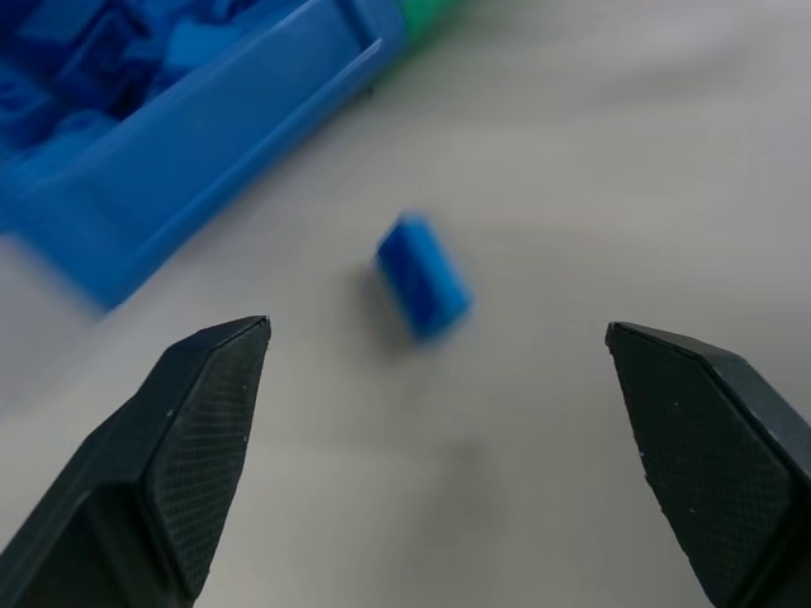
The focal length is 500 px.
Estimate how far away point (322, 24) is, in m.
0.142
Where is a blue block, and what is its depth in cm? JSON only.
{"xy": [425, 278], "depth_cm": 14.0}
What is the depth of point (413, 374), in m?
0.132
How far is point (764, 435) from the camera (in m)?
0.060
